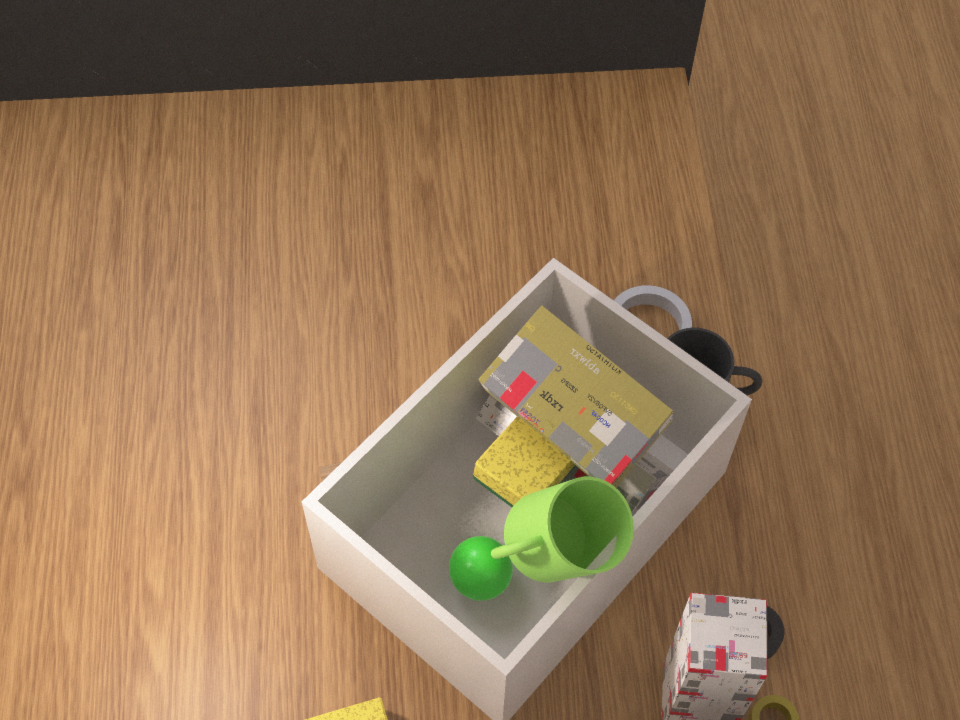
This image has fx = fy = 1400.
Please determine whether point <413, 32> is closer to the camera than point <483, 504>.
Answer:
no
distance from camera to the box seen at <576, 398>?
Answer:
1.38 metres
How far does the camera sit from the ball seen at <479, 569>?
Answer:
1.43 metres
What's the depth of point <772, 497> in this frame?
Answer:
2.50 metres
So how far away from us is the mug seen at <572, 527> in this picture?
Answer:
1.39 metres
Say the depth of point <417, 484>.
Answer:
1.54 metres
